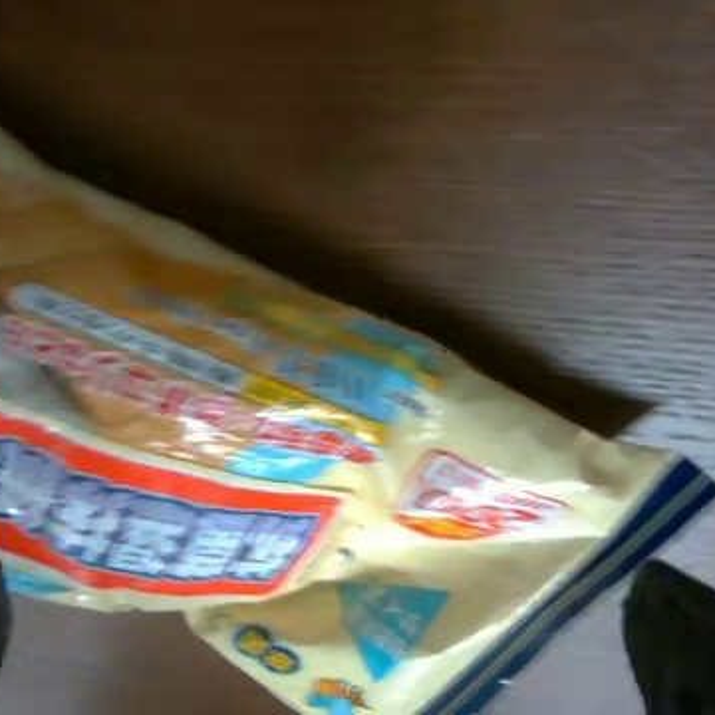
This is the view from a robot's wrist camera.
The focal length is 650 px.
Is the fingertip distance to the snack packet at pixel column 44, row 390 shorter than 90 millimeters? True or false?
true
